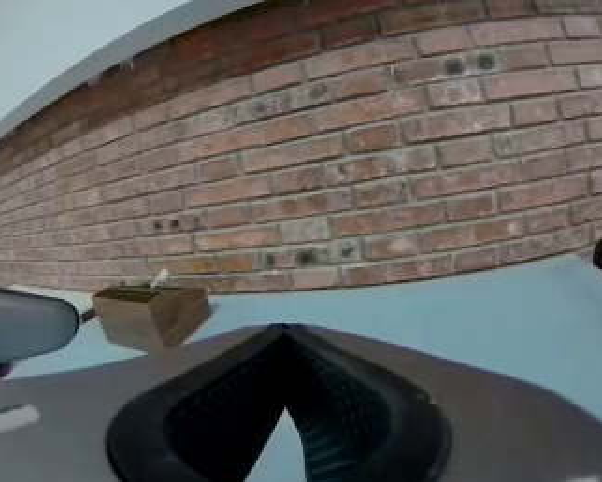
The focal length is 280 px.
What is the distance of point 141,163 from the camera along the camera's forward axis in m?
0.676

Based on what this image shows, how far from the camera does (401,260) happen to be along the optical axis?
0.605 meters

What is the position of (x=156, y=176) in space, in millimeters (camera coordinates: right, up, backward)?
(-385, 162, -677)

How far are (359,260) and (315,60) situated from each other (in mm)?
445

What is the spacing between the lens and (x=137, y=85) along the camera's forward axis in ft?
1.997

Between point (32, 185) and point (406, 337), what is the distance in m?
1.323

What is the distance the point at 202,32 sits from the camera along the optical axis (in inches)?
20.95

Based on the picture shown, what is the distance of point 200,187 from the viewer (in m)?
0.656

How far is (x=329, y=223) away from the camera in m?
0.613

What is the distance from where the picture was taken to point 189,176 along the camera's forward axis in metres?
0.654

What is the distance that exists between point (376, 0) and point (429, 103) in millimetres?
245

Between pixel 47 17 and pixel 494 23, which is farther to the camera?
pixel 47 17

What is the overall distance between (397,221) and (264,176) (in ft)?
1.003

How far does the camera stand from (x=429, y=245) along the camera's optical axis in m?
0.583

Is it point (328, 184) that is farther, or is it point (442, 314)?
point (328, 184)

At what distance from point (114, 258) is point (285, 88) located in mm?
728

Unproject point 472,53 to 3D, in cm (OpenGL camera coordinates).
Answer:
(35.5, 36.3, -44.2)

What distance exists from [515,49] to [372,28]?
0.306 meters

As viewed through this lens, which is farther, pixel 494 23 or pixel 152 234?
pixel 152 234

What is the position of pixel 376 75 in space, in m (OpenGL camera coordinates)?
(0.158, 0.329, -0.497)

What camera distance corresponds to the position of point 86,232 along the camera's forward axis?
2.630 feet

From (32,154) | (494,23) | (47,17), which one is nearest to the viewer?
(494,23)

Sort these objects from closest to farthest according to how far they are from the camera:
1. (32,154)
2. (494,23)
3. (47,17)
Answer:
(494,23)
(47,17)
(32,154)
